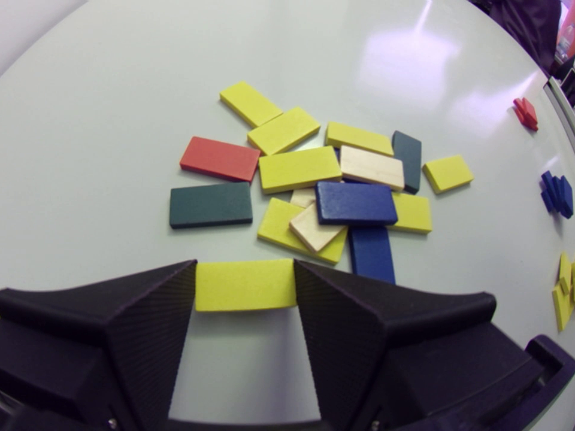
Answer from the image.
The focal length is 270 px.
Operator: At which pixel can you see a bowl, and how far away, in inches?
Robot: bowl not visible
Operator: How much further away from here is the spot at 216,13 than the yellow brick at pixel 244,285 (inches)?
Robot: 3.5
